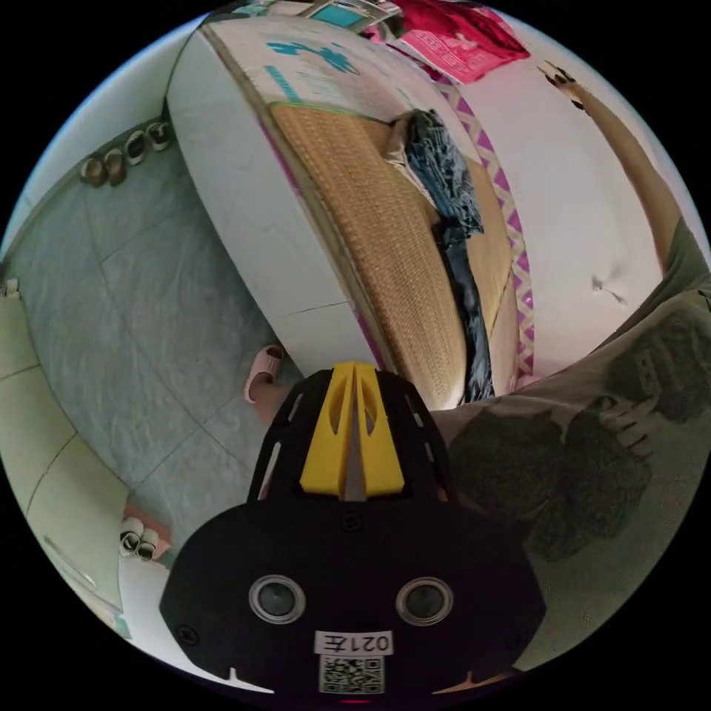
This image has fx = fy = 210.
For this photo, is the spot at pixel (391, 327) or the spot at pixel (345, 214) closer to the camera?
The spot at pixel (345, 214) is closer to the camera.

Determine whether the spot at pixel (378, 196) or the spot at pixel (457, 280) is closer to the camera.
The spot at pixel (378, 196) is in front.

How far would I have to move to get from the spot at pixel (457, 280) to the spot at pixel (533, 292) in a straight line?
It's about 208.1 cm.

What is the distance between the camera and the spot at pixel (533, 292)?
Around 176.3 cm.

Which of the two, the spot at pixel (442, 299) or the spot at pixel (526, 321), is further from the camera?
The spot at pixel (526, 321) is the farther one.

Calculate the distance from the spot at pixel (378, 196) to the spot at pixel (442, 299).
33.3 cm or so.

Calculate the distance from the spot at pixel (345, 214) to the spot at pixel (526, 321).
The distance is about 272.7 cm.

